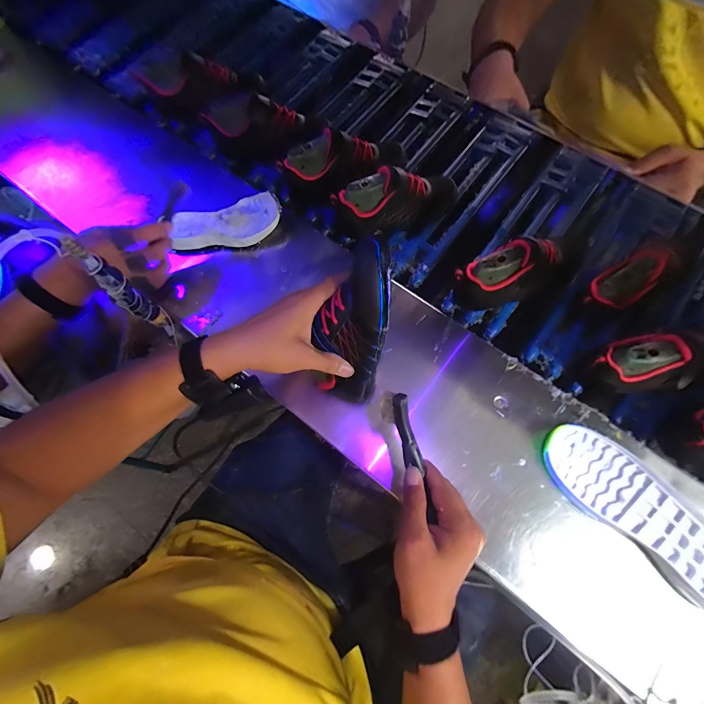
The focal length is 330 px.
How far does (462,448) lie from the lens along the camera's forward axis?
0.423 metres

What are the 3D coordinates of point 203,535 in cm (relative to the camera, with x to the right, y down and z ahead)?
(-19.8, 24.5, 44.7)

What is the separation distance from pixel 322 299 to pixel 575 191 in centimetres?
52.3

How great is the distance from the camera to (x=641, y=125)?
0.534m

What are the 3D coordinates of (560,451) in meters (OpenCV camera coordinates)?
(0.254, 0.122, 0.408)

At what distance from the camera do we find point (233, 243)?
510 mm

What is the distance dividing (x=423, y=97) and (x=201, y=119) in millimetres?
415

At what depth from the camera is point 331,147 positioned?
512 millimetres

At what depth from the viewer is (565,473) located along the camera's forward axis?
0.402m

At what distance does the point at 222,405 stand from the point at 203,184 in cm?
43.9

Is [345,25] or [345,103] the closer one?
[345,103]

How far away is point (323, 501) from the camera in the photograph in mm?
548

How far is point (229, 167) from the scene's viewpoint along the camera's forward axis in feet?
2.119

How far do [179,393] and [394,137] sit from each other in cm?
59.3

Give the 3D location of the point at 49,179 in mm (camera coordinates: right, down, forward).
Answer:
(-518, -295, 573)

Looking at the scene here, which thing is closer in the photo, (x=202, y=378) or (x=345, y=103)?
(x=202, y=378)

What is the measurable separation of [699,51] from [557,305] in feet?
1.190

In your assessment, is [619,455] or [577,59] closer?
[619,455]

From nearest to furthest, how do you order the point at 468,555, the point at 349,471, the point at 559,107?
1. the point at 468,555
2. the point at 559,107
3. the point at 349,471

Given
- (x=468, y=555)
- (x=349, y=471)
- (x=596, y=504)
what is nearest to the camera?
(x=468, y=555)

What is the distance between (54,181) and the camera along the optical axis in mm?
570

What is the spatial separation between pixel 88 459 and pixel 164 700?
20.0 centimetres

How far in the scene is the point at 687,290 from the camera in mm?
520
